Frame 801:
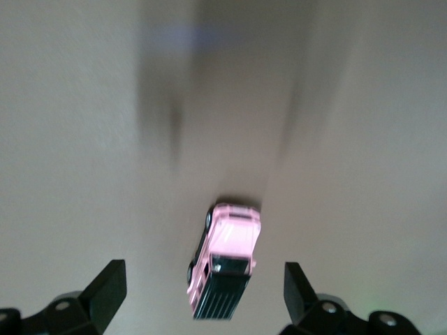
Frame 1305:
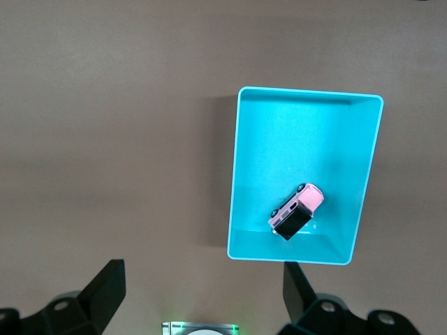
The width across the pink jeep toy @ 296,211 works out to sixty millimetres.
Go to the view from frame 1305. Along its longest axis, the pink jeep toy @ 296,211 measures one hundred twenty-seven millimetres.
